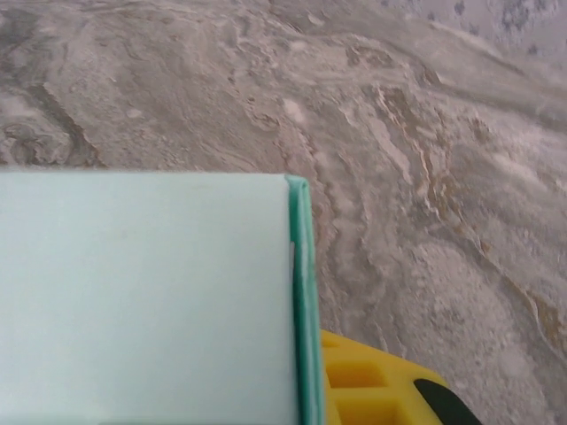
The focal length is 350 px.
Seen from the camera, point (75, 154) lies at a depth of 0.21 metres.
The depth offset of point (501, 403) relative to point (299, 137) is -0.10 metres.
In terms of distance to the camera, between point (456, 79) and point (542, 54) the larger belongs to point (542, 54).
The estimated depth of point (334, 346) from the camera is 0.08 metres.
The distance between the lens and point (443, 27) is 0.38 metres.
